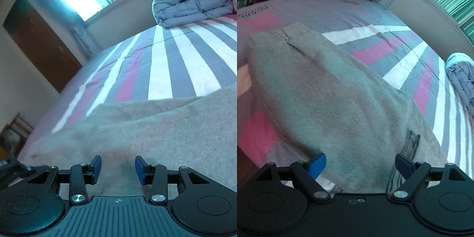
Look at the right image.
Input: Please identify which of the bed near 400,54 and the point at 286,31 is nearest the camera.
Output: the point at 286,31
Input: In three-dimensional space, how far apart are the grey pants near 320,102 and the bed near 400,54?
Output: about 427mm
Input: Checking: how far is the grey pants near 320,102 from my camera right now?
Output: about 194mm
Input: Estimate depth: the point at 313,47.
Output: about 208mm
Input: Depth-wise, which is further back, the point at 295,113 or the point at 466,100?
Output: the point at 466,100
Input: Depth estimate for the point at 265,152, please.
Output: about 144mm
